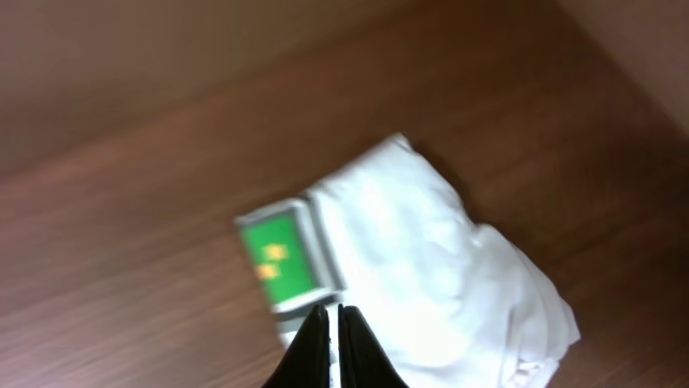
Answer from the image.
The point at x=20, y=179 is how far from the camera?
Options: 10.9 inches | 16.4 inches

10.9 inches

depth of the point at x=55, y=56
Options: 8.5 inches | 4.8 inches

8.5 inches

Measure the point at x=437, y=37 to the point at x=55, y=56, straight line.
Options: 11.5 inches | 7.8 inches

11.5 inches

Please determine whether the point at x=446, y=205 is closer to the camera than the point at x=437, y=37.
Options: Yes | No

Yes

